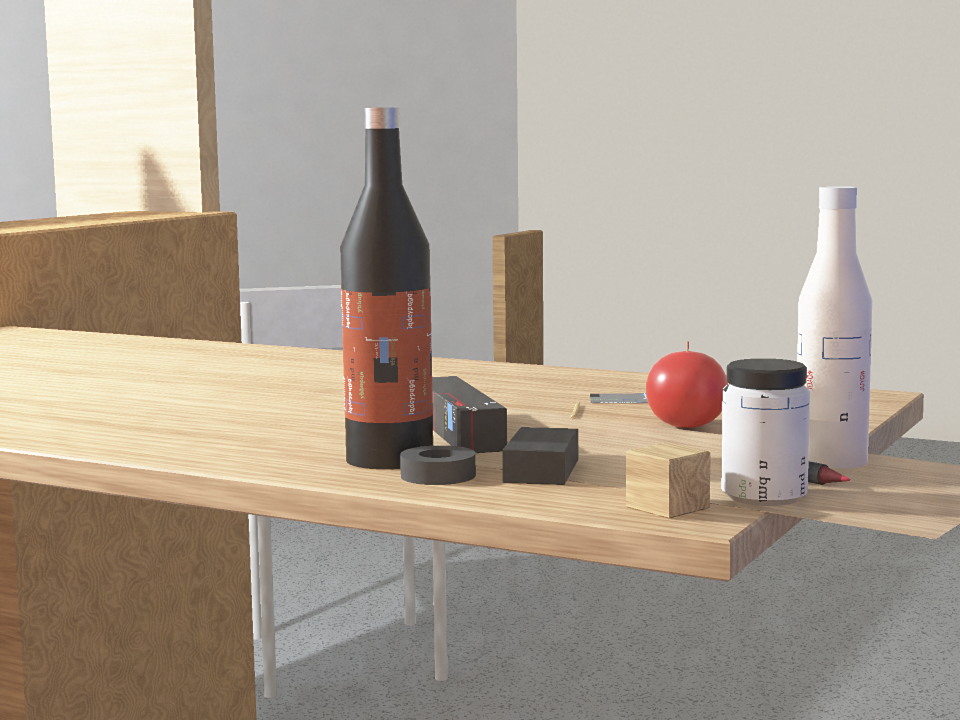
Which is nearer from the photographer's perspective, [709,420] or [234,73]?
[709,420]

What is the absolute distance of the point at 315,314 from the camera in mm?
3493

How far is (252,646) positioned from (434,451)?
5.416 ft

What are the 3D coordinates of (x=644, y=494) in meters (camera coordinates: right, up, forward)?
(0.122, -0.100, 1.094)

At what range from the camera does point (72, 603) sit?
2.339 m

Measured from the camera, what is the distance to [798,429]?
110.1 centimetres

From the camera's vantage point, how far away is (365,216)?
1225 mm

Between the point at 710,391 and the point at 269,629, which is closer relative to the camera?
the point at 710,391

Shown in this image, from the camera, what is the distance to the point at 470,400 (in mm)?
1336

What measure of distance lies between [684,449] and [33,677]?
4.929 ft

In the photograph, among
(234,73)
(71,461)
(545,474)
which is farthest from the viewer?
(234,73)

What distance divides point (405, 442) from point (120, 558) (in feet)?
4.350

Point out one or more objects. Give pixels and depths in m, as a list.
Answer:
- block (668, 479): 1.073 m

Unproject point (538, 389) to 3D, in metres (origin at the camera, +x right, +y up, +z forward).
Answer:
(0.064, -0.032, 1.607)

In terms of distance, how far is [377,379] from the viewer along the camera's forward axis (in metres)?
1.232

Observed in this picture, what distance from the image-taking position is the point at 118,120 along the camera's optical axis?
2.694 m

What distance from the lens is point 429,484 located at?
1189 millimetres

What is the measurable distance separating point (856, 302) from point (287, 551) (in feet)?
10.735
